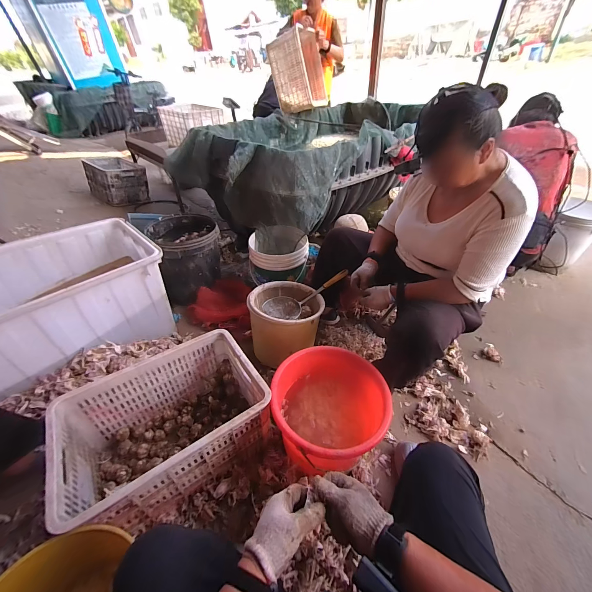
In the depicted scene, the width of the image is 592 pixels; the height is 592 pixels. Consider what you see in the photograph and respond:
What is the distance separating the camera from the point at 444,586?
356 millimetres

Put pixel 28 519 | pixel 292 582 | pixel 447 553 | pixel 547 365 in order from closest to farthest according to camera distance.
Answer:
pixel 447 553 → pixel 292 582 → pixel 28 519 → pixel 547 365

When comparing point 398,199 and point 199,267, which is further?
point 199,267

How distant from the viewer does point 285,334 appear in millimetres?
1120

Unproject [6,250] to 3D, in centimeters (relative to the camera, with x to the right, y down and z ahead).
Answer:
(-119.3, -18.6, 112.8)

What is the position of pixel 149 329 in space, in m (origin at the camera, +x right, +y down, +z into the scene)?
(-0.659, 0.149, 1.233)

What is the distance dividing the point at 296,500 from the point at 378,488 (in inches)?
22.30

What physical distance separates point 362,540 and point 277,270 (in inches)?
42.85

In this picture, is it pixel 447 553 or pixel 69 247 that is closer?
pixel 447 553

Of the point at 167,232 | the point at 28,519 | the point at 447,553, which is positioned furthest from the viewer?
the point at 167,232

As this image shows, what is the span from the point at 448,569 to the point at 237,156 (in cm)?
156.3

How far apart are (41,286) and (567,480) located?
7.072ft

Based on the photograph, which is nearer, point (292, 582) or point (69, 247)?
point (292, 582)

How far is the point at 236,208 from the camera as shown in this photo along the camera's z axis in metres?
1.601

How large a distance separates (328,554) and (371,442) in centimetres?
30.2

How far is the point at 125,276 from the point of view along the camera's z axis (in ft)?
3.366

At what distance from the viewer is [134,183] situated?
2.414 metres

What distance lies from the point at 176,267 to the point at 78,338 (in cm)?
50.6

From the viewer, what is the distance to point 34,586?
541 mm

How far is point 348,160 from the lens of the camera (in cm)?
153.7

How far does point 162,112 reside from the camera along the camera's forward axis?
228.9 centimetres

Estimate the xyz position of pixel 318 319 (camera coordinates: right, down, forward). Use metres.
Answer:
(0.090, 0.094, 1.112)

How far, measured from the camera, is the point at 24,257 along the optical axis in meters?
1.163
